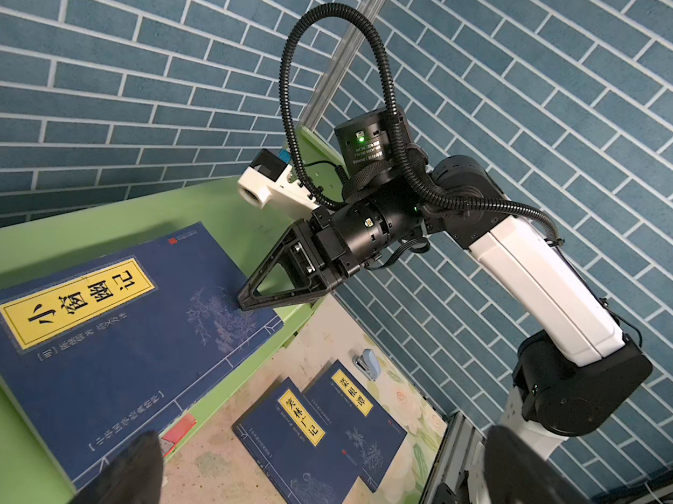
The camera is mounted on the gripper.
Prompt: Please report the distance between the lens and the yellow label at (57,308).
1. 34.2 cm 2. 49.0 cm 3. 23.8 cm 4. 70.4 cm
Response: 3

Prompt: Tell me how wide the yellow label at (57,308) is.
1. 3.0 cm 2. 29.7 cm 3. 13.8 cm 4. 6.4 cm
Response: 1

